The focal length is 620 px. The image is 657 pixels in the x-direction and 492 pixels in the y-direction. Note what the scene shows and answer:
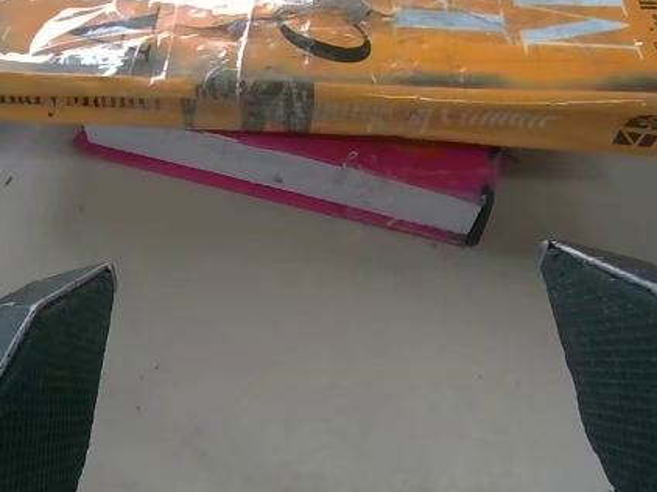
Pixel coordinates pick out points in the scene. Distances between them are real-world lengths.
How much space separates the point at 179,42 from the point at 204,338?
0.093 m

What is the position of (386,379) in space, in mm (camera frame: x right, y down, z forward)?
(17, 39, 184)

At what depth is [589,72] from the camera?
0.197m

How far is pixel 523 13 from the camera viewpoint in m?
0.212

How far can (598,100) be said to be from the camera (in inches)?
7.50

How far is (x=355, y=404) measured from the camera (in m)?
0.178

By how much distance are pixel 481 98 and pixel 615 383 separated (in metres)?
0.121

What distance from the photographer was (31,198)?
194 millimetres

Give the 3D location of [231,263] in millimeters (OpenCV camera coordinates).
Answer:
(-31, 6, 193)

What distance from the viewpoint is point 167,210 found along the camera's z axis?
19.8 centimetres

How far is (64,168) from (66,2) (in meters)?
0.056

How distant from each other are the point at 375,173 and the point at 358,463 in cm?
9.1

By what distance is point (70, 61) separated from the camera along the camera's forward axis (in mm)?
184

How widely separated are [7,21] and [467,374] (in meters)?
0.185

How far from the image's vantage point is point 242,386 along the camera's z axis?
17.4 cm

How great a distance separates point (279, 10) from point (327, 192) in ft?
0.206

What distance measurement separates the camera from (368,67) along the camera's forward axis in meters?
0.191

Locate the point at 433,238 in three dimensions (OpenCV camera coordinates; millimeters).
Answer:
(35, -2, 212)
